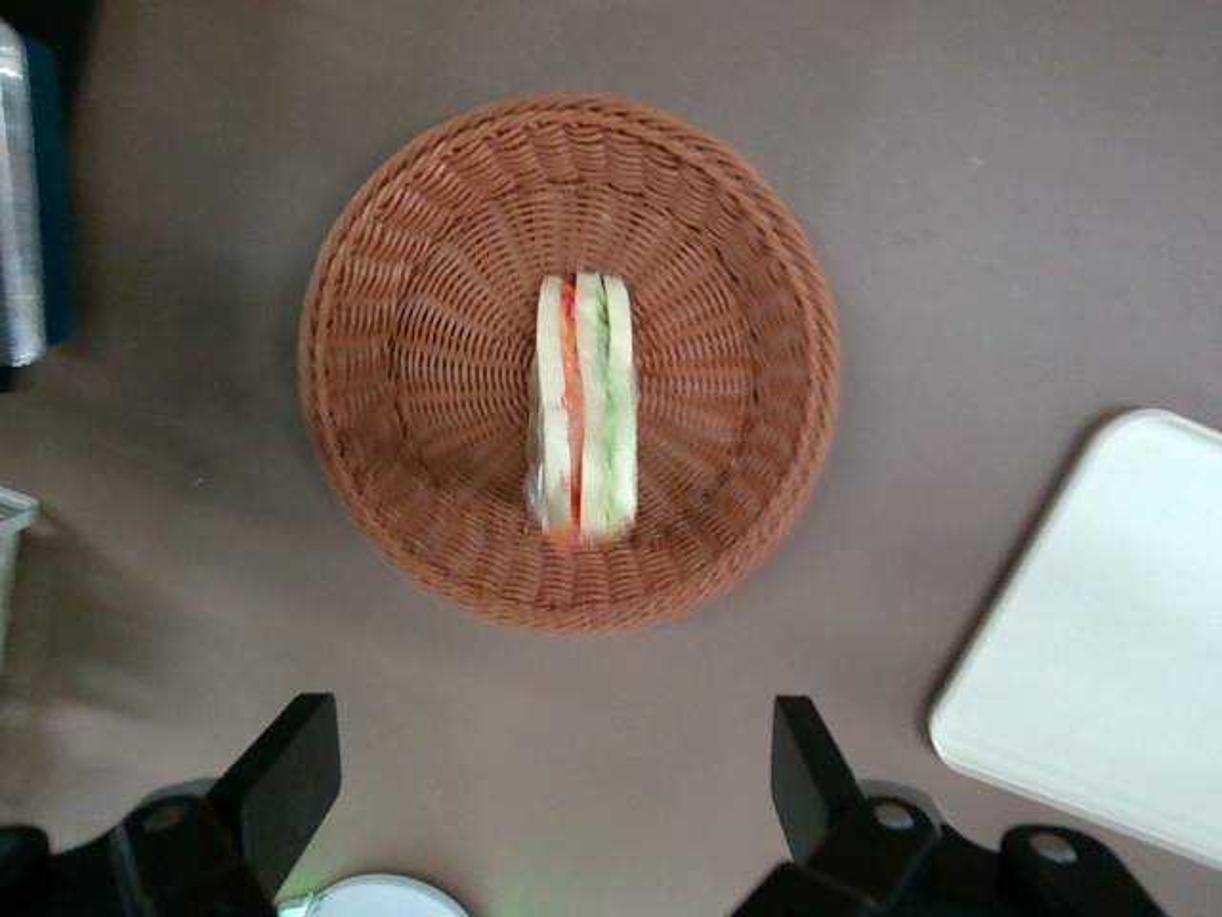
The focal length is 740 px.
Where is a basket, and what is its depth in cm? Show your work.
Pixel: (743, 249)
Edge pixels: (298, 363), (839, 363)
Apparent size = 839 - 298 = 541 px
True size: about 29.3 cm
Distance = focal length * true size / apparent size = 740 * 29.3 / 541 = 40.1 cm
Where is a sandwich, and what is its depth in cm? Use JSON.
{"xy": [583, 430], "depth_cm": 36.5}
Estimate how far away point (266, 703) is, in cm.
52.3
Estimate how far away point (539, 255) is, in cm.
41.7
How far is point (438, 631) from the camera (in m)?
0.502
